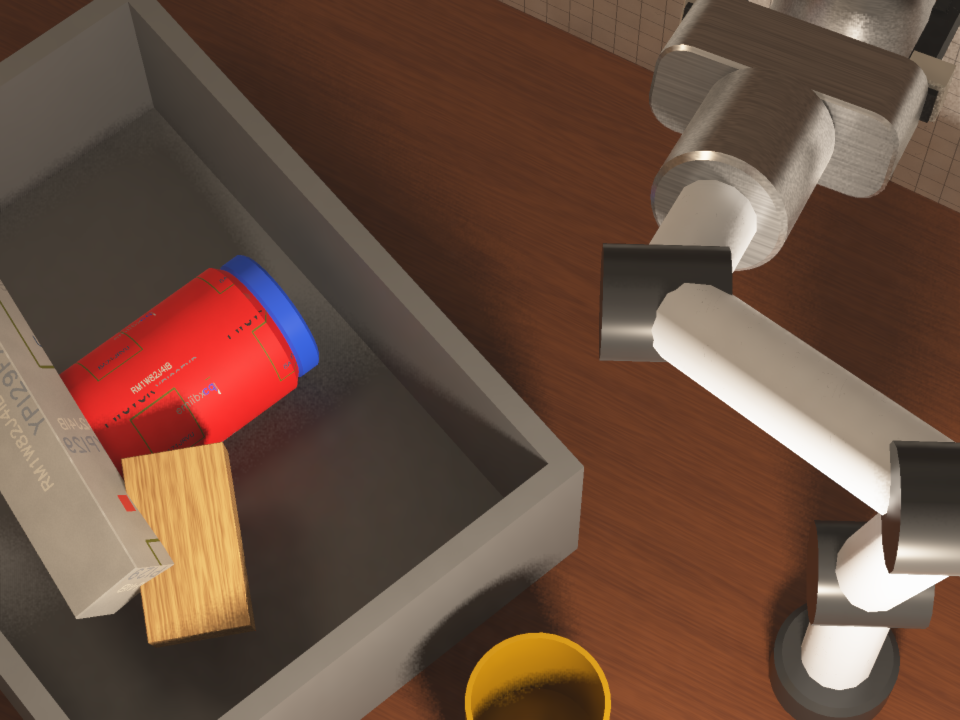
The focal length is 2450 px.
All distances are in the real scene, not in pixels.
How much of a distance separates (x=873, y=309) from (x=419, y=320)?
298mm

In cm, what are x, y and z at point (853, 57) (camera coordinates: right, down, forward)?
(18.3, -14.8, 119.9)

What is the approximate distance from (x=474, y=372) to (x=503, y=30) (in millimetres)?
316

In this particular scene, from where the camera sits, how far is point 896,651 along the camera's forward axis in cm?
132.8

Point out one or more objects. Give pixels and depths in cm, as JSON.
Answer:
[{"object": "jar", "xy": [194, 364], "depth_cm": 134.7}]

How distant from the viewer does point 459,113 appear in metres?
1.512

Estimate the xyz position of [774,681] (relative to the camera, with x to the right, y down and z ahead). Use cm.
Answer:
(16.1, 17.6, 133.8)

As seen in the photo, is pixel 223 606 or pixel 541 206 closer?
pixel 223 606

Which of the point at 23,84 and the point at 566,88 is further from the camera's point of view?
the point at 566,88

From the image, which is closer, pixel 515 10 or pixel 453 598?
pixel 453 598

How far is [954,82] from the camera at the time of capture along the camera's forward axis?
154.7cm

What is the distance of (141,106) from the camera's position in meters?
1.501

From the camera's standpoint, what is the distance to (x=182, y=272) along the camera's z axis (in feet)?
4.800

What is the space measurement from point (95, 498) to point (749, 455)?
1.256 ft

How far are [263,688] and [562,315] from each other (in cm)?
33.2

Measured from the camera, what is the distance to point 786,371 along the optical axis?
1.011m

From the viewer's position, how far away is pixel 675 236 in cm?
109.8

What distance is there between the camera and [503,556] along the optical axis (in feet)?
4.273
